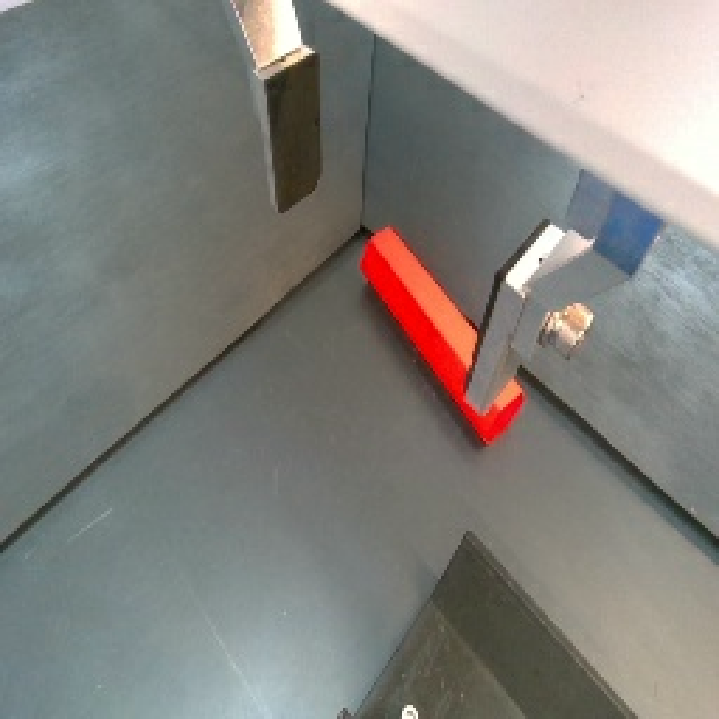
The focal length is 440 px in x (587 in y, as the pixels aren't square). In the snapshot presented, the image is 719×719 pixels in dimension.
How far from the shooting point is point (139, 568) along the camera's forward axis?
27.6 centimetres

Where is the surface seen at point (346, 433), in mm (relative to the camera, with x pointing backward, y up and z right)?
(-320, -39, -3)

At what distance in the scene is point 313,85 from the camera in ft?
0.51

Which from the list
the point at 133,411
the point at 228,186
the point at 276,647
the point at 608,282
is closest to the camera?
the point at 608,282

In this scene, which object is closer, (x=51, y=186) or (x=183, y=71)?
(x=51, y=186)

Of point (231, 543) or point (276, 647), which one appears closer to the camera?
point (276, 647)

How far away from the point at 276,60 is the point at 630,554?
0.30m

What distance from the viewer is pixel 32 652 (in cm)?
25.5

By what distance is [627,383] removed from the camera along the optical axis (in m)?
0.30

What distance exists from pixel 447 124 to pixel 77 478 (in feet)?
1.14

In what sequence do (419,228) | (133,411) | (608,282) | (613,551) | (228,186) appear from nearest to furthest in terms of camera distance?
1. (608,282)
2. (613,551)
3. (133,411)
4. (228,186)
5. (419,228)

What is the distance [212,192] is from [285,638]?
24.1 cm

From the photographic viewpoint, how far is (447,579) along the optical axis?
255mm

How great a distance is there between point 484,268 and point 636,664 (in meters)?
0.22

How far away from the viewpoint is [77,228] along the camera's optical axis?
289mm

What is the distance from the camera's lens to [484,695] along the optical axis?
0.24 metres

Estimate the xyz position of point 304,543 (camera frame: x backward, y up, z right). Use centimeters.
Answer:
(-28.4, -8.8, -3.0)

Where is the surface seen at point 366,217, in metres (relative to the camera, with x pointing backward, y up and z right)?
(-0.404, 0.100, 0.014)

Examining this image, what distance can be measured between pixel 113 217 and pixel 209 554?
183 millimetres

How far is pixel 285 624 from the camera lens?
0.859 ft

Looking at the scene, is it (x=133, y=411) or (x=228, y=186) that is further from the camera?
(x=228, y=186)

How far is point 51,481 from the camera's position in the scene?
0.29 m

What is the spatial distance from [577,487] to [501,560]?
0.07 metres
